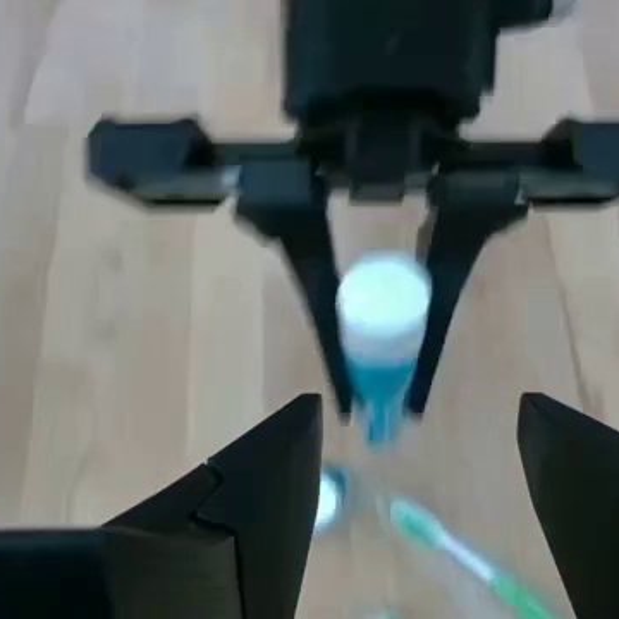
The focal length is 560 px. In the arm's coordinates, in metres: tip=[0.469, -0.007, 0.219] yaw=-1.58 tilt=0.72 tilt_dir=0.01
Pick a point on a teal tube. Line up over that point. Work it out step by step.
Teal tube: at (377, 344)
Going straight down, the gripper lands at: (391, 491)
Offset right in the picture ≈ -0.007 m
Offset up in the picture ≈ 0.020 m
Picture right, in the arm's axes = (cos(yaw), sin(yaw)) = (cos(-1.58), sin(-1.58)) = (-0.009, -1.000)
Picture up, in the arm's axes = (-sin(yaw), cos(yaw)) = (1.000, -0.009)
Move = offset right × picture right + offset up × picture up = -0.007 × (-0.009, -1.000) + 0.020 × (1.000, -0.009) = (0.020, 0.007) m
Goal = tip + move = (0.469, -0.007) + (0.020, 0.007) = (0.489, 0.000) m
Distance to move = √(0.020² + 0.007²) = 0.021 m
Already lined up (within 0.02 m)? 0.021 ≥ 0.02, so no
